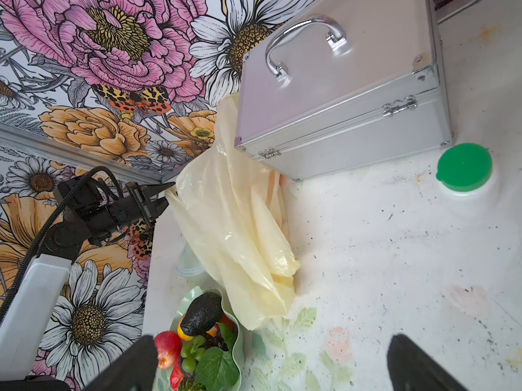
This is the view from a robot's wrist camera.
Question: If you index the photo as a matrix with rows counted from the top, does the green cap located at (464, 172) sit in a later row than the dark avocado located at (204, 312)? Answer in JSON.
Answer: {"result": "no"}

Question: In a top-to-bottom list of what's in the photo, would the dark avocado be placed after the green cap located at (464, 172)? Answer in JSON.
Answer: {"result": "yes"}

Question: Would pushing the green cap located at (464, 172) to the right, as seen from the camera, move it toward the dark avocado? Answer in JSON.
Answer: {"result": "no"}

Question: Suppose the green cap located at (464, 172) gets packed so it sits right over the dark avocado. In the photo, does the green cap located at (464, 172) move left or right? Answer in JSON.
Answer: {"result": "left"}

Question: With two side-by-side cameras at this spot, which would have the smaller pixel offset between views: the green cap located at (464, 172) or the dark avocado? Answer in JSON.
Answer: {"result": "the dark avocado"}

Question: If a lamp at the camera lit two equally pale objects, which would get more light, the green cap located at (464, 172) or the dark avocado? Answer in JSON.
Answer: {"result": "the green cap"}

